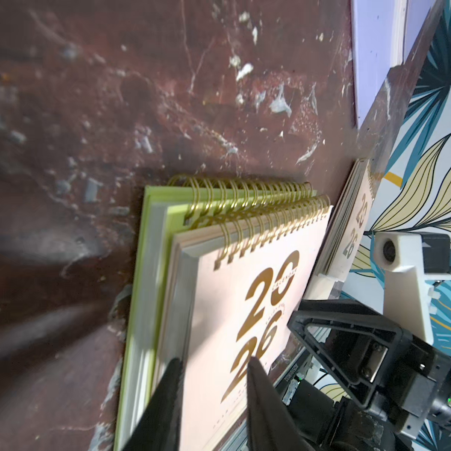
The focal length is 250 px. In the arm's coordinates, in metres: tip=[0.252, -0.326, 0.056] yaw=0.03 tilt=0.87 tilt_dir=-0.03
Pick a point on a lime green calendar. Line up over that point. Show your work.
Lime green calendar: at (135, 312)
Spot straight below the gripper: (198, 353)
Error right in the picture ≈ -0.010 m
Error up in the picture ≈ 0.011 m
Picture right, in the arm's axes = (cos(yaw), sin(yaw)) = (cos(0.03), sin(0.03)) = (1.000, 0.030)
Picture up, in the arm's axes = (-sin(yaw), cos(yaw)) = (-0.030, 1.000)
Move = error right · picture right + error up · picture up = -0.010 · (1.000, 0.030) + 0.011 · (-0.030, 1.000) = (-0.010, 0.011) m
Target = tip + move = (0.252, -0.326) + (-0.010, 0.011) = (0.242, -0.315) m
Distance to move = √((-0.010)² + 0.011²) = 0.015 m
Lined up before moving (within 0.02 m)? 0.015 < 0.02, so yes
